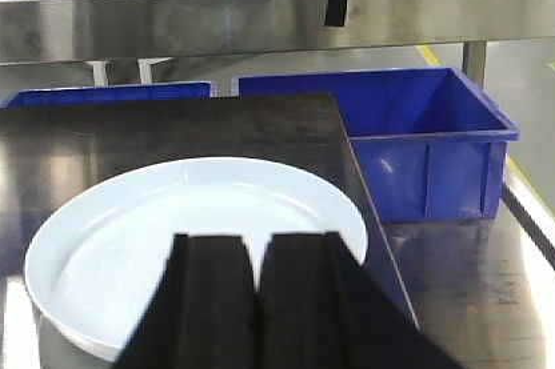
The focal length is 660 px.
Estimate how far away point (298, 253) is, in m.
0.107
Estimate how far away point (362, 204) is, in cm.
43.3
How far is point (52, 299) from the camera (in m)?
0.344
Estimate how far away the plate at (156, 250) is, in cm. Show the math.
Actual size: about 18.5 cm
Endpoints: (33, 300), (328, 183)
Size in the image = sqrt((328 - 33)^2 + (300 - 183)^2) = 317 px
Distance from the camera = focal length * actual size / size in the image = 660 * 18.5 / 317 = 38.5 cm
